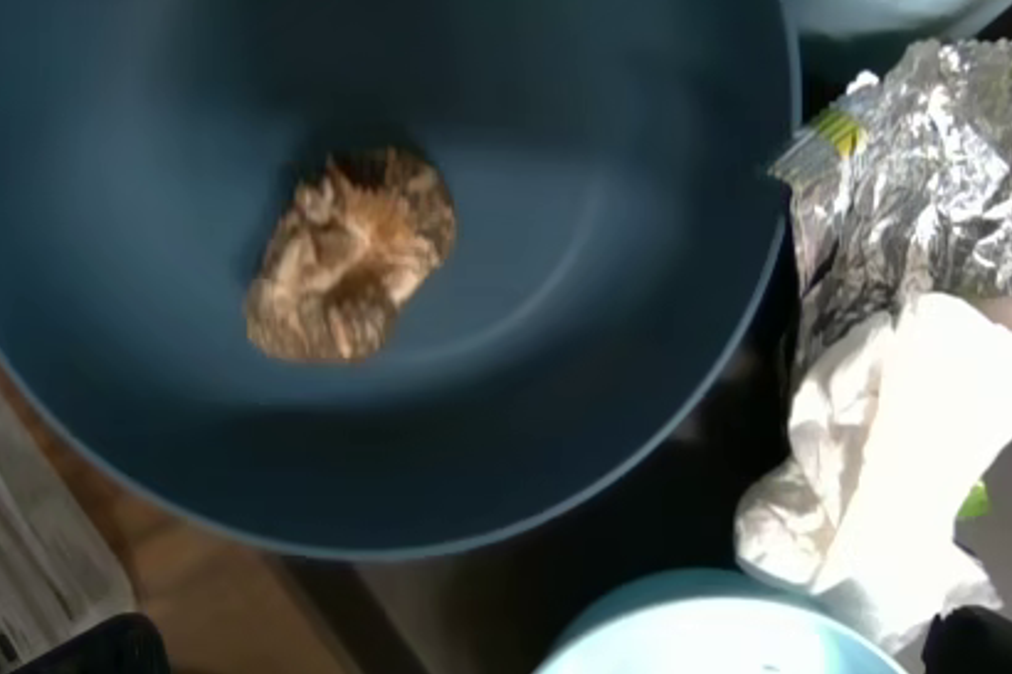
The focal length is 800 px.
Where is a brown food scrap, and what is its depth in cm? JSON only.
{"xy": [364, 235], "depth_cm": 20.6}
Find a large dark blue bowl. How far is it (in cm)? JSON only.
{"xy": [156, 58], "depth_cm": 21.2}
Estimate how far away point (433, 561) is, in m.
0.246
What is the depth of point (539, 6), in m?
0.214
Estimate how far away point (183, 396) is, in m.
0.211
